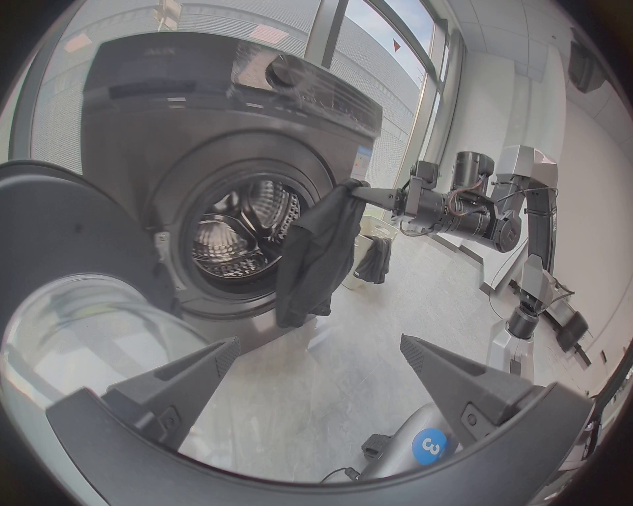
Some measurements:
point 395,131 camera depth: 1391 millimeters
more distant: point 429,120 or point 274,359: Point 429,120
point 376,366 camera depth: 627 millimeters
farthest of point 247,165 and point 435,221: Point 247,165
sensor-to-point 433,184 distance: 197 millimeters
